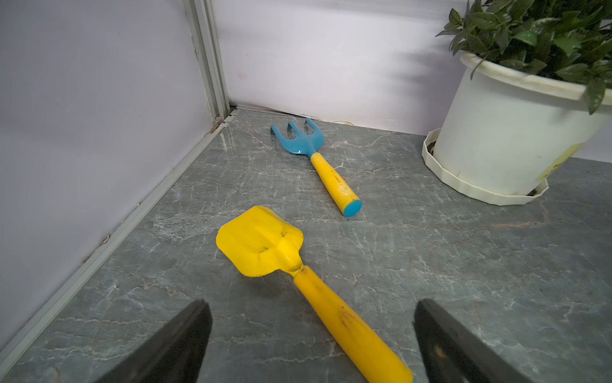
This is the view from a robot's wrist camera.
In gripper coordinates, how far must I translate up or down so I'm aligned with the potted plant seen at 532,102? 6 cm up.
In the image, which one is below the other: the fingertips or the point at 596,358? The point at 596,358.
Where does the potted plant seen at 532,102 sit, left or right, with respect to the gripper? Right.
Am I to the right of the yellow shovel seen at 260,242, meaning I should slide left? Yes.
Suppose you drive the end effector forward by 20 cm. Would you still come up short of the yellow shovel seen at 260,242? No.
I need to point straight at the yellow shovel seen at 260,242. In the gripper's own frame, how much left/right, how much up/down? 4 cm to the left and 4 cm down.
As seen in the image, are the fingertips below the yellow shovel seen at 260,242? Yes.
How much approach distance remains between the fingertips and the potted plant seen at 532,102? 16 cm.
